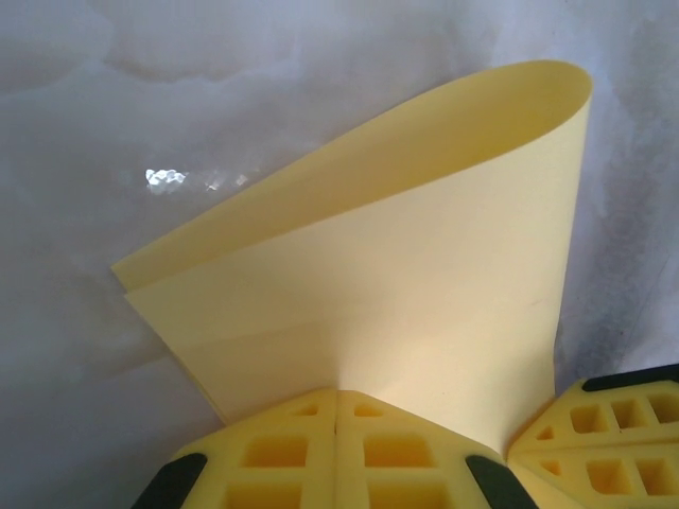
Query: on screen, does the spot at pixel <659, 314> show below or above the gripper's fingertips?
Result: Above
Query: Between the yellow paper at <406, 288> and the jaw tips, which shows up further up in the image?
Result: The yellow paper at <406, 288>
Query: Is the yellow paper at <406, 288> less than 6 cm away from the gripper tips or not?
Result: Yes
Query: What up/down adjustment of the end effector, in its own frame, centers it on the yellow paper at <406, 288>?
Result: Up 2.6 cm
